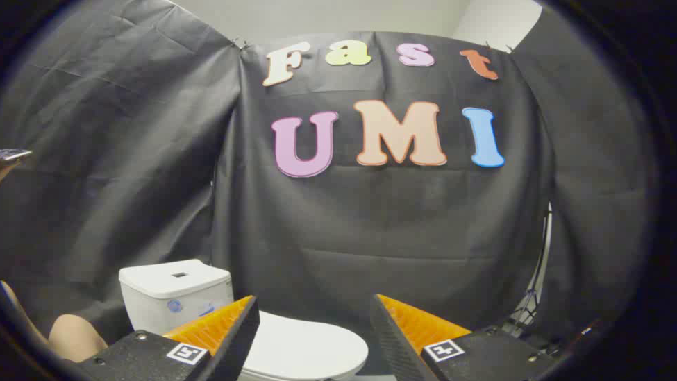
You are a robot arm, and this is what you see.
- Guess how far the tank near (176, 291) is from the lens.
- 329 mm, roughly.
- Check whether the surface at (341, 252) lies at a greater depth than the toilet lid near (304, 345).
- Yes
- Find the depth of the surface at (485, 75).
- Roughly 796 mm.
